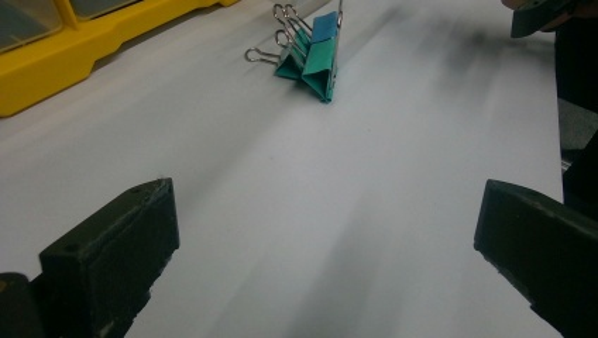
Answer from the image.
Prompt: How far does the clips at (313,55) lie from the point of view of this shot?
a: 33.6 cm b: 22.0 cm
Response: b

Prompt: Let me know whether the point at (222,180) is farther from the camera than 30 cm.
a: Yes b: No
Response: b

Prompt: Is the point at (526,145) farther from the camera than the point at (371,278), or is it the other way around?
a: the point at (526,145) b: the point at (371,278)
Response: a

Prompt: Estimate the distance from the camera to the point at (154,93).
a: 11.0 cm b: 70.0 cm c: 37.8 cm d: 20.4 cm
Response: d

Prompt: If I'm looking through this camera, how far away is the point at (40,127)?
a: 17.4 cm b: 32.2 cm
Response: a

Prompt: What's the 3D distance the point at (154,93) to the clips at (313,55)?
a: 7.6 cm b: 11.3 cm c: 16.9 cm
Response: b

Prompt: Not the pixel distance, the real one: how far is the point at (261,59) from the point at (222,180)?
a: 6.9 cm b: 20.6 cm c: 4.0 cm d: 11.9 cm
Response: d

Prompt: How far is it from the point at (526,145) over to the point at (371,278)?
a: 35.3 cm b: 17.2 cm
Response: b

